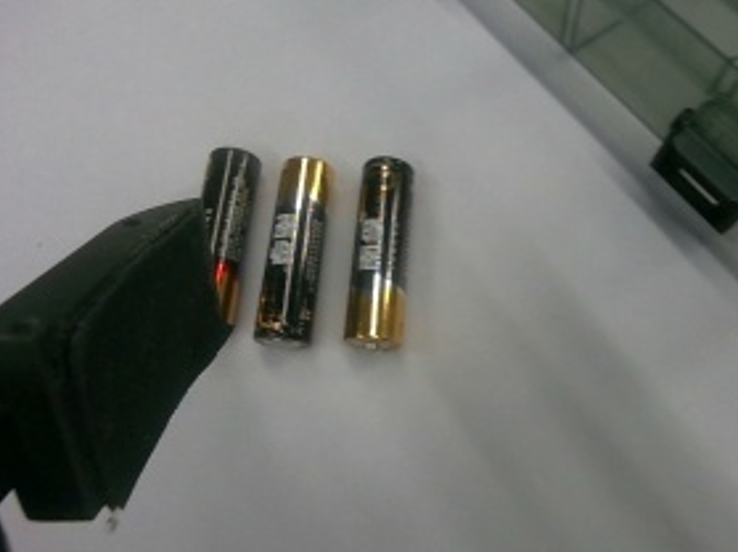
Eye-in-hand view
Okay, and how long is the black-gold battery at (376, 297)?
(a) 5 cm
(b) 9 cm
(a) 5 cm
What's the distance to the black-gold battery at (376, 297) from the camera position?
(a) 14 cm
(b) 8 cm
(a) 14 cm
